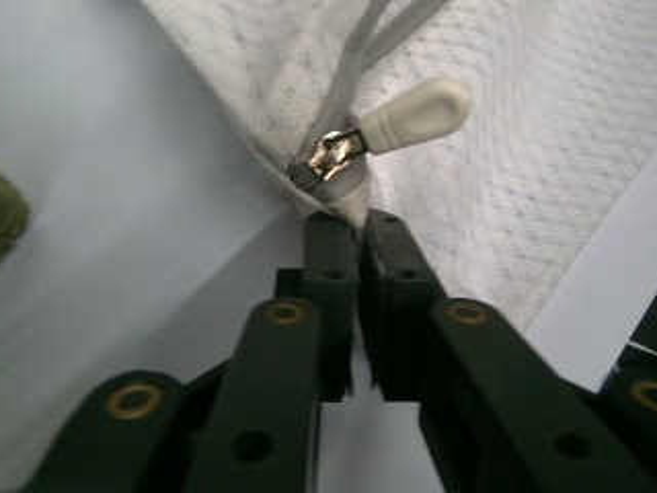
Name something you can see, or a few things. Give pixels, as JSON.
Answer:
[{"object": "white mesh bag", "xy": [543, 155]}]

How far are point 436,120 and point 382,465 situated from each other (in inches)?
3.16

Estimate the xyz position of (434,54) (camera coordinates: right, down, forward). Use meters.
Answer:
(0.031, -0.057, 0.133)

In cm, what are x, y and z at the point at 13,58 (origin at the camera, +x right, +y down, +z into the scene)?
(-7.4, -4.4, 10.2)

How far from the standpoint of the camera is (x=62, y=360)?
9.4 centimetres

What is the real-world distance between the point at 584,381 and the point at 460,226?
56 mm

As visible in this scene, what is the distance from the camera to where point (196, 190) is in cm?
10.8

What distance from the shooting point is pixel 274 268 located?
110 mm

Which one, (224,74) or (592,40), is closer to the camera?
(224,74)

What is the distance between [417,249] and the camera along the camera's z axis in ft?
0.289

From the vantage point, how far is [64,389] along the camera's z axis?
93 mm

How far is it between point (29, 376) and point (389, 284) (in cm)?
7.7

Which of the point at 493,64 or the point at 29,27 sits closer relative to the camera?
the point at 29,27

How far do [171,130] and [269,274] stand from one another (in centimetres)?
4.3

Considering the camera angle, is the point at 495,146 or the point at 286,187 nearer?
the point at 286,187

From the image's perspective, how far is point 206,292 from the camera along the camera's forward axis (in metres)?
0.104

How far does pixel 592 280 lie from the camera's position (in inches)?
5.28

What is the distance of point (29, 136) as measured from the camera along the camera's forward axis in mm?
100
